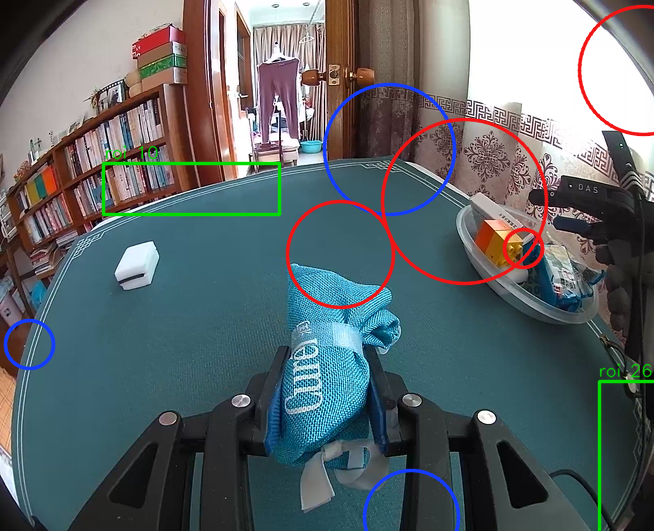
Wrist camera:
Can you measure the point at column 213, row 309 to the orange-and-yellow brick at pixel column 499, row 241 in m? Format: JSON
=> {"value_m": 0.276}
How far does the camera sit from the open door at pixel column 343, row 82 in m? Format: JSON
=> {"value_m": 0.455}
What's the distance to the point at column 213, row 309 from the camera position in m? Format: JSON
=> {"value_m": 0.215}
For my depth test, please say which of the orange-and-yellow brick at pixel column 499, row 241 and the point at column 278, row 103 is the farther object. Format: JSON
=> {"value": "point at column 278, row 103"}
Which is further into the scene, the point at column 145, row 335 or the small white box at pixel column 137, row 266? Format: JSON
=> {"value": "small white box at pixel column 137, row 266"}
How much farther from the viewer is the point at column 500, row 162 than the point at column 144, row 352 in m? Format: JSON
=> {"value_m": 0.314}
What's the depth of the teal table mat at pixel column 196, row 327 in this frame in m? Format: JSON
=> {"value_m": 0.199}
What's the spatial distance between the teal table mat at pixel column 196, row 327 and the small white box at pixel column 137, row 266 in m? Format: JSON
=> {"value_m": 0.114}
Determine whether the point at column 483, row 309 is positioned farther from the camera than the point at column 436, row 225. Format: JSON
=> {"value": false}
